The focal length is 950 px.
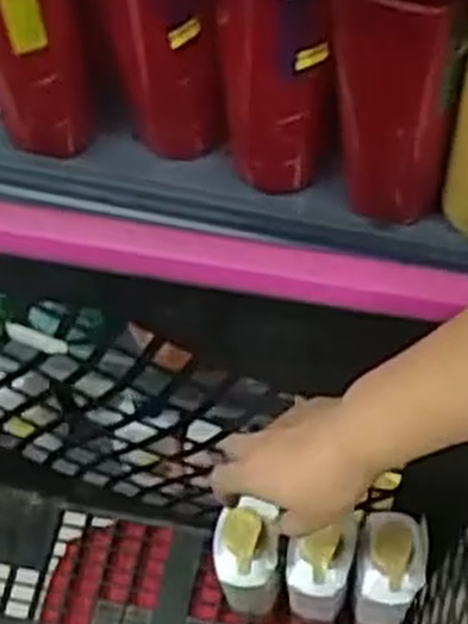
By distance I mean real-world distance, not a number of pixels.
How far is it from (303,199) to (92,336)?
181mm

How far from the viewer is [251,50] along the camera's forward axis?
1.985 ft

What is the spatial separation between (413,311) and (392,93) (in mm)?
146

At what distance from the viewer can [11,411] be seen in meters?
0.784

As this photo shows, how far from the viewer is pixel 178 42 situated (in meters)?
0.632

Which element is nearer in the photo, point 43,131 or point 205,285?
point 205,285

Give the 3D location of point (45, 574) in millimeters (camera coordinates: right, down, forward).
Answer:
(-183, 257, 918)

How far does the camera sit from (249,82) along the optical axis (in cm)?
62.7

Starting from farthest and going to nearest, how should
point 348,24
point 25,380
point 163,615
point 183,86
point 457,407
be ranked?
point 163,615 → point 25,380 → point 183,86 → point 348,24 → point 457,407

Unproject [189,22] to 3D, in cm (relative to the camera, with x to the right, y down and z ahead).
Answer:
(-2.7, -18.1, 62.5)

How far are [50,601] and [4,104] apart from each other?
470 millimetres

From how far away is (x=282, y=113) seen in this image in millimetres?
644

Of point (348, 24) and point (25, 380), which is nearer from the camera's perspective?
point (348, 24)

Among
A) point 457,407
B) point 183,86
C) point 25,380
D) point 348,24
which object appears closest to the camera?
point 457,407

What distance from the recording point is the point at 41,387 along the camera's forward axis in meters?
0.741

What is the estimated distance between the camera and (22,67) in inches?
26.35

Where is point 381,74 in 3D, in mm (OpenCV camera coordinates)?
(91, -144, 594)

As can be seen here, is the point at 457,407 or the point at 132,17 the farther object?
the point at 132,17

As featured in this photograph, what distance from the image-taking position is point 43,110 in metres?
0.699

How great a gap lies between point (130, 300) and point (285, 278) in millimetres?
111

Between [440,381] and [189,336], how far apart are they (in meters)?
0.209

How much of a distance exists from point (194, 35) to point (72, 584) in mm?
537

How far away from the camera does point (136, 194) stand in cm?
72.0
